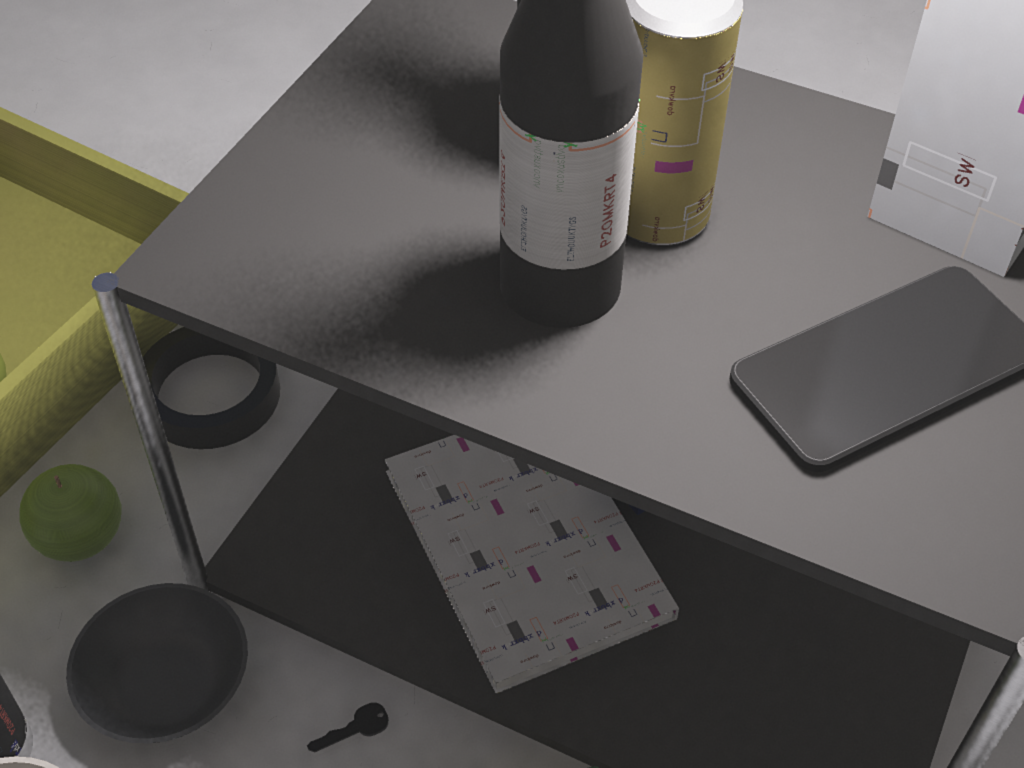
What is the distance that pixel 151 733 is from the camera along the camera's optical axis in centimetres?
82.9

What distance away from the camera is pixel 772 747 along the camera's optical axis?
2.714 feet

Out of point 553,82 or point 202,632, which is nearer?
point 553,82

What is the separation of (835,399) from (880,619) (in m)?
0.298

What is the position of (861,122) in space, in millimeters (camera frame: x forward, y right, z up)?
(772, 192, 144)

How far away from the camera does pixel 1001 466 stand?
24.49 inches

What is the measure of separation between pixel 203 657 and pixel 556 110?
18.11 inches

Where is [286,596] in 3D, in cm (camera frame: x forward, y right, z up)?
(89.1, -14.3, -13.5)

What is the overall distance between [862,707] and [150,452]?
0.446m

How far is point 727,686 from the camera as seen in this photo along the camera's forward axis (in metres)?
0.853

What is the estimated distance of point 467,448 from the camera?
94.9cm

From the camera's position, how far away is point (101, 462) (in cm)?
97.1

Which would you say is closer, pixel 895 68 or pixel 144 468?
pixel 144 468

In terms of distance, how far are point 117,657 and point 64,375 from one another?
0.207 meters

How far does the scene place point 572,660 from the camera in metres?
0.862

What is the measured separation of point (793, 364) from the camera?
64.8 cm

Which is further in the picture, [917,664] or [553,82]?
[917,664]
